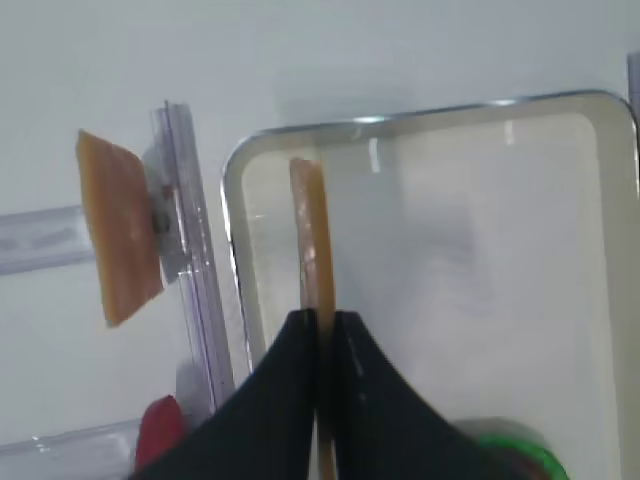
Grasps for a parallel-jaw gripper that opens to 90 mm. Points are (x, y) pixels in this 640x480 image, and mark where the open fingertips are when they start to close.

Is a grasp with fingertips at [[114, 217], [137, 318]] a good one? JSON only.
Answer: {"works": false, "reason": "finger_hits_object"}

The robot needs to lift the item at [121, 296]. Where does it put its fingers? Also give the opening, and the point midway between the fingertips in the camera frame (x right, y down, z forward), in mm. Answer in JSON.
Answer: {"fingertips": [[58, 232], [177, 211]], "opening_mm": 54, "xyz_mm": [-94, 2, 228]}

